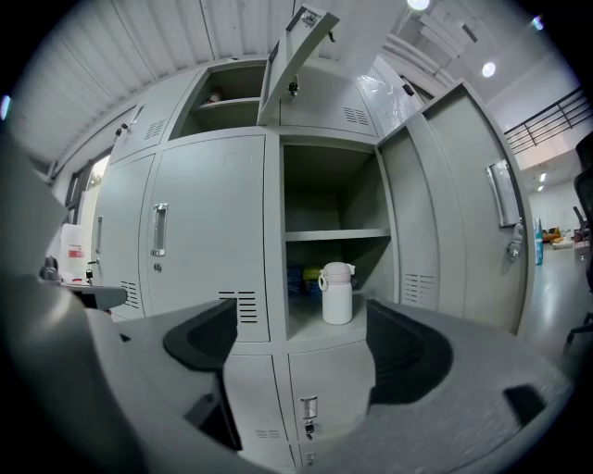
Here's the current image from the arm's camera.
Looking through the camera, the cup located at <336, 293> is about 28 centimeters away.
